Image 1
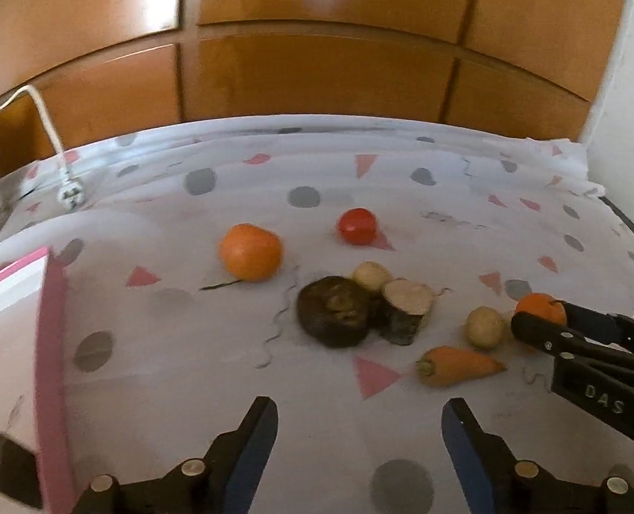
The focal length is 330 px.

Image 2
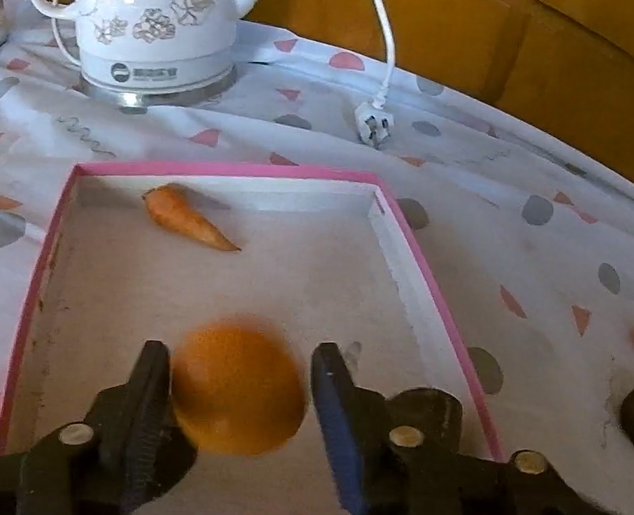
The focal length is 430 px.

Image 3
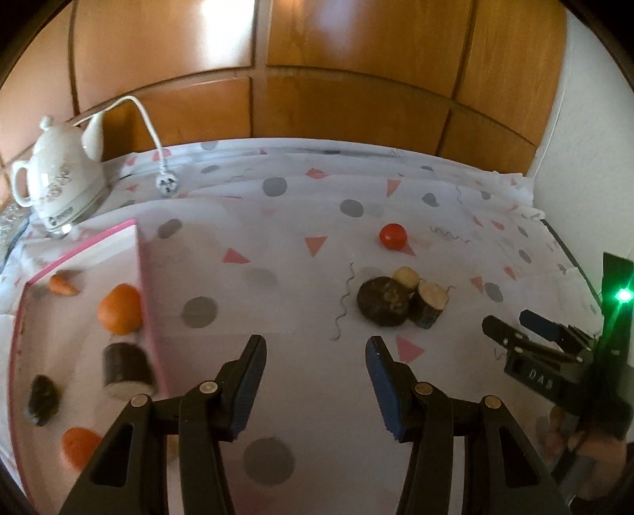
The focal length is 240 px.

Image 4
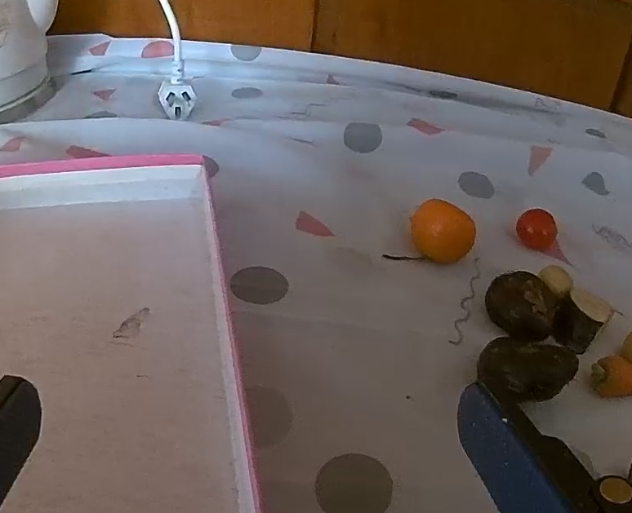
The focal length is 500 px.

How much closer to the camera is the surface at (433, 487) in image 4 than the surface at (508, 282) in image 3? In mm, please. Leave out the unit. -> 58
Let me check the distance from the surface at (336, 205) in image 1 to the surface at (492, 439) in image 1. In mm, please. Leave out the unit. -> 246
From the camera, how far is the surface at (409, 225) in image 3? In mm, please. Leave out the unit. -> 288
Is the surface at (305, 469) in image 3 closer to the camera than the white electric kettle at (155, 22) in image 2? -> Yes
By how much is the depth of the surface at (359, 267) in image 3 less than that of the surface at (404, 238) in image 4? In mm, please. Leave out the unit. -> 89
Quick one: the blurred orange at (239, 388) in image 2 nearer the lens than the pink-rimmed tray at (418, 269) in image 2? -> Yes
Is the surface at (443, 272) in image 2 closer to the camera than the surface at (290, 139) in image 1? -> Yes
